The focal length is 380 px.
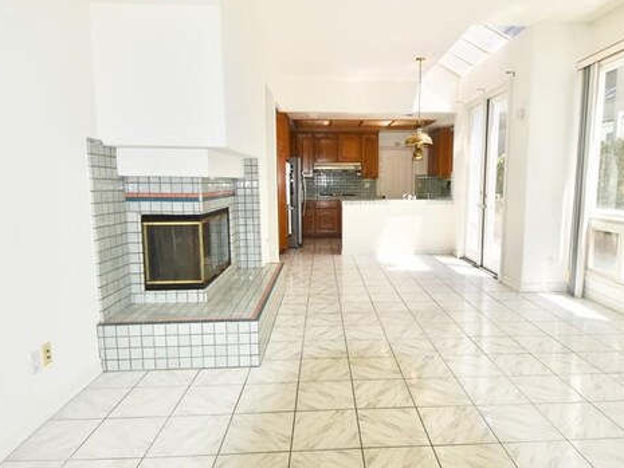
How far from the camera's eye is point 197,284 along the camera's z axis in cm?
293

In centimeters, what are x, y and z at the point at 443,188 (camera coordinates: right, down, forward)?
(300, -104, 845)

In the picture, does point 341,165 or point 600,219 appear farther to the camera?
point 341,165

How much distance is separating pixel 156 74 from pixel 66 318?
150cm

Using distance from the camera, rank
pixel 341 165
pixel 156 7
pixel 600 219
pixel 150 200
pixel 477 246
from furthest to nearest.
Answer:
pixel 341 165 > pixel 477 246 > pixel 600 219 > pixel 150 200 > pixel 156 7

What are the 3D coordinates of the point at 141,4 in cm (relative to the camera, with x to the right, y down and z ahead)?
(-100, -137, 238)

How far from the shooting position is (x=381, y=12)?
139 inches

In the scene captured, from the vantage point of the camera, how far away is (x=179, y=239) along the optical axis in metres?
2.92

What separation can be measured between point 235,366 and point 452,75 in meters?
5.38

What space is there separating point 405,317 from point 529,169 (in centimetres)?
206

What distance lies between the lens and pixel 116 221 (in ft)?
9.01

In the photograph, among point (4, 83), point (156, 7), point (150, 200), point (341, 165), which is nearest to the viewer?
point (4, 83)

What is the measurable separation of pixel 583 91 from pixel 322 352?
3516 millimetres

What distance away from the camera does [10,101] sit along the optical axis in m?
1.85

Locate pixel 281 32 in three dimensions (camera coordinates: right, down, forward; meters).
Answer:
(-0.31, -2.15, 4.11)

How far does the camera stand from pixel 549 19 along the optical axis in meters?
3.53

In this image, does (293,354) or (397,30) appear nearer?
(293,354)

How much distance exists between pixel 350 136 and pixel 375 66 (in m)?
2.73

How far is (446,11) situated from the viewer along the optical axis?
3448 mm

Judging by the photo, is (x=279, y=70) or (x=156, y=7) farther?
(x=279, y=70)

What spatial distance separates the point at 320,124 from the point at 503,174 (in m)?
3.84

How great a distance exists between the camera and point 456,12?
3461 millimetres

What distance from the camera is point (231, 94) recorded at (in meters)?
2.61
